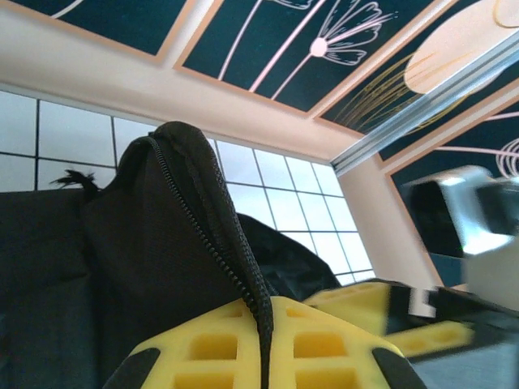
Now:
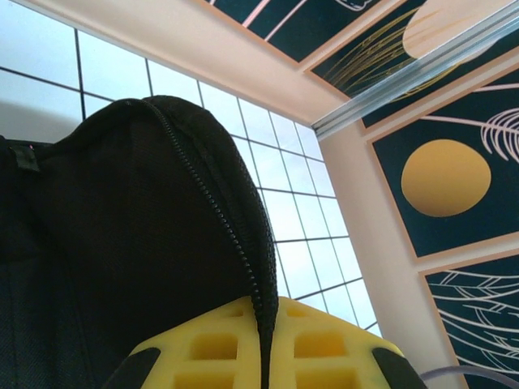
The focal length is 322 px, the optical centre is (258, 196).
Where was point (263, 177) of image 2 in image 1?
[278, 220]
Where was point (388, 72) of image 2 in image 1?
[397, 108]
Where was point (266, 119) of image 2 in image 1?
[282, 164]
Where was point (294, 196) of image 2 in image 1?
[311, 235]
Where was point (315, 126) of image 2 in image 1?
[333, 162]
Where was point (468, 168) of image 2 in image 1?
hidden
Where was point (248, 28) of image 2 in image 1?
[254, 92]
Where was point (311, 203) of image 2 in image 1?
[330, 240]
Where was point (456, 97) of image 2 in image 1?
[469, 127]
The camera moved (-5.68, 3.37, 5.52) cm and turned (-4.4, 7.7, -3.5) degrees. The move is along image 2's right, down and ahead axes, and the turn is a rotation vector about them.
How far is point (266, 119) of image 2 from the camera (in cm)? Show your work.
In image 1: (282, 164)
Lens distortion: small
Corrected for the turn = (282, 164) rotated by (4.4, -7.7, 3.5) degrees = (241, 139)
Shift in x = 241 - 266 = -25 px
Pixels from centre = 241 - 258 = -17 px
Depth = (focal length * move right - pixels from centre * move ahead) / shift = (322 * (-5.68) - (-17) * 5.52) / (-25) = (-1828.96 - (-93.84)) / (-25) = -1735.12 / (-25) = 69.4 cm
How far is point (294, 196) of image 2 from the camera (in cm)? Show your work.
In image 1: (311, 235)
Lens distortion: small
Corrected for the turn = (311, 235) rotated by (4.4, -7.7, 3.5) degrees = (265, 212)
Shift in x = 265 - 294 = -29 px
Pixels from centre = 265 - 258 = 7 px
Depth = (focal length * move right - pixels from centre * move ahead) / shift = (322 * (-5.68) - 7 * 5.52) / (-29) = (-1828.96 - 38.64) / (-29) = -1867.6 / (-29) = 64.4 cm
